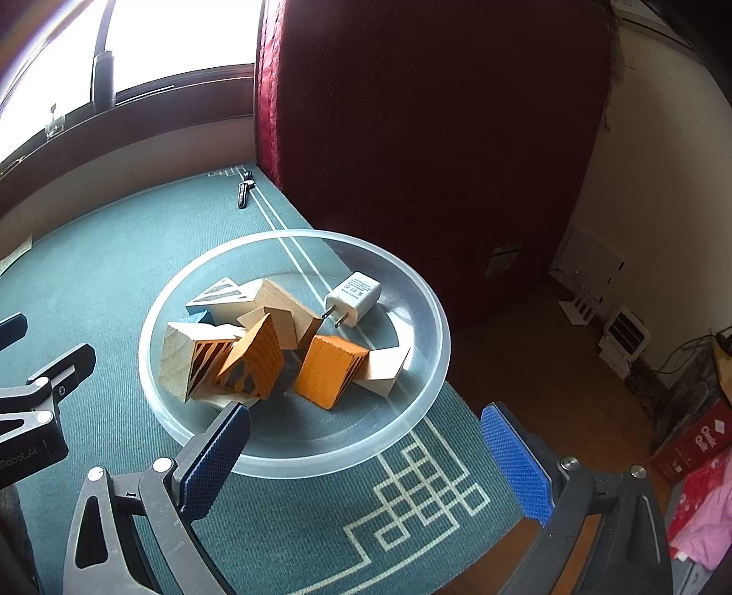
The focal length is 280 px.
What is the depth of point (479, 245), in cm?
88.3
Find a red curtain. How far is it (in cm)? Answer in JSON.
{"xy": [412, 115], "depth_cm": 46.3}
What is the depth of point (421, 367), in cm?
19.0
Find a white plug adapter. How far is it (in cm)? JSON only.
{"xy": [355, 298], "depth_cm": 21.7}
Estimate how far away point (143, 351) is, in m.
0.143
